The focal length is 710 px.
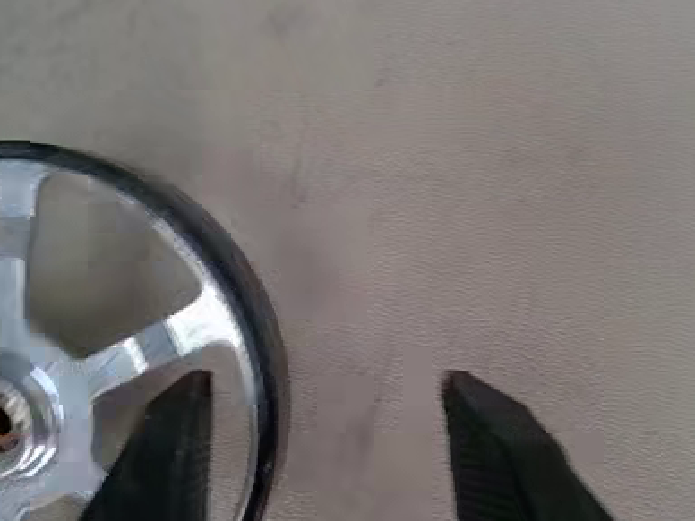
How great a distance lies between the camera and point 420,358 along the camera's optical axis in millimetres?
124

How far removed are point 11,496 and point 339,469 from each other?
54 mm

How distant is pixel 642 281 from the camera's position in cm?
12.9

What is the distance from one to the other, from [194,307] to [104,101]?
54mm

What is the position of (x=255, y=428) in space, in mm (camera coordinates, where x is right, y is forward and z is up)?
(-13, 102, -25)

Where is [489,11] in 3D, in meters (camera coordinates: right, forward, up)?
(0.026, 0.136, 0.046)

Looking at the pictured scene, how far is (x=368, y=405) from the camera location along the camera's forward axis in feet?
0.401

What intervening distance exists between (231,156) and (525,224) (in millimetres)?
54

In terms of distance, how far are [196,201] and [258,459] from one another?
4.8cm

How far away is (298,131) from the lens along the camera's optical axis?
0.130m

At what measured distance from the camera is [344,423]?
12.1 centimetres

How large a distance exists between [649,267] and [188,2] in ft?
0.317

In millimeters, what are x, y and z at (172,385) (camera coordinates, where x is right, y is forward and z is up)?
(-22, 87, -16)

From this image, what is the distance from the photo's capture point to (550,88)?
0.134 m

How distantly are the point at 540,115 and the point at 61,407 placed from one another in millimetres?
97

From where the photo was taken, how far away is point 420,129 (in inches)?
5.18

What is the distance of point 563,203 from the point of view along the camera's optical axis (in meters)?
0.131

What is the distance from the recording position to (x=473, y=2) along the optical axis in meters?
0.136
